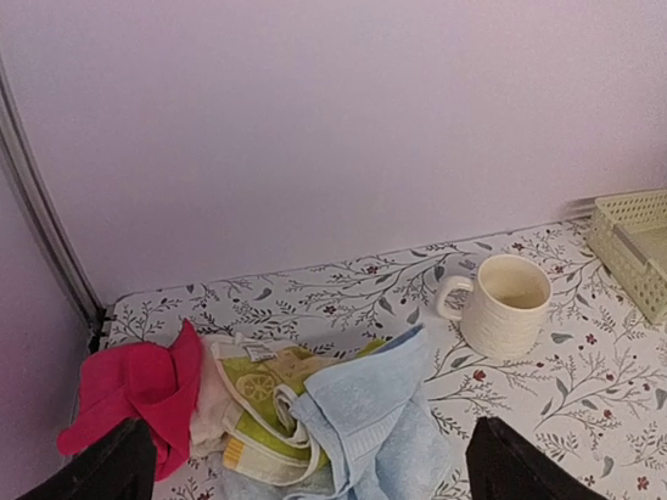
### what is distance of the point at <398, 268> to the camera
0.576 m

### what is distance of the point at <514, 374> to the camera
0.434 m

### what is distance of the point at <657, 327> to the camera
0.460 m

